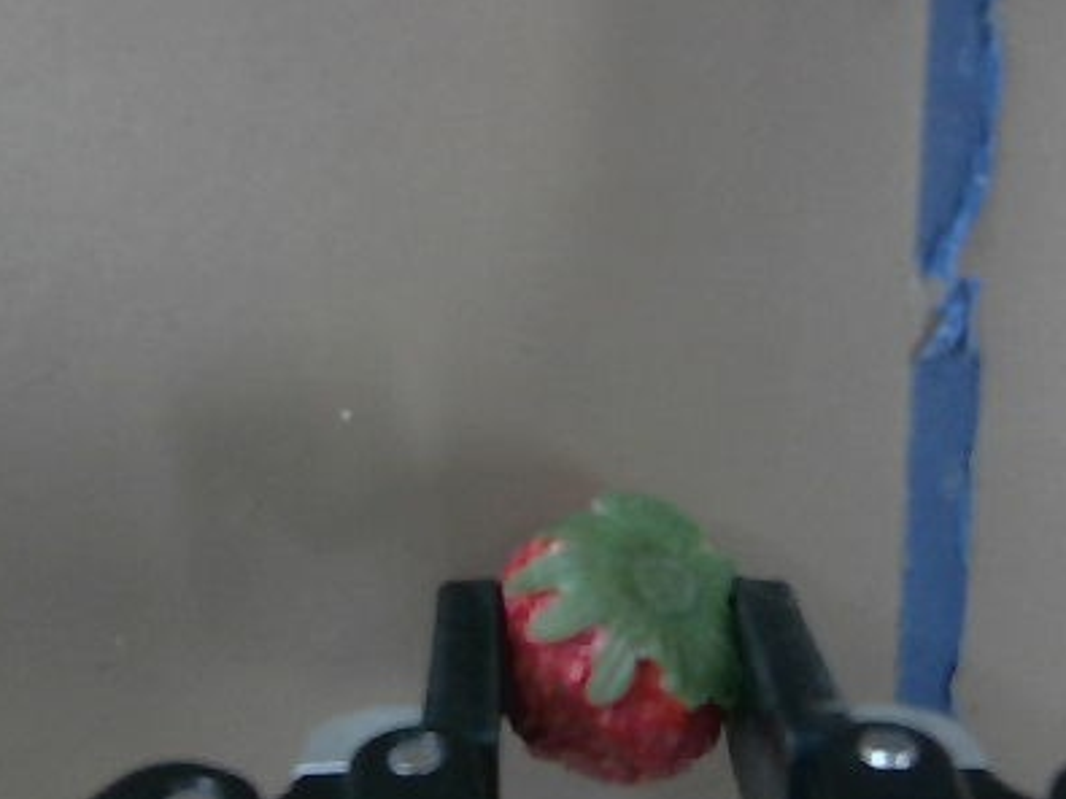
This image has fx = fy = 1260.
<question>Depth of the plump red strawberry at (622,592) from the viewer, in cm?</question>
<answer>Looks like 14.1 cm.</answer>
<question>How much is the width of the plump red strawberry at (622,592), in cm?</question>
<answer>Around 2.6 cm, I'd say.</answer>
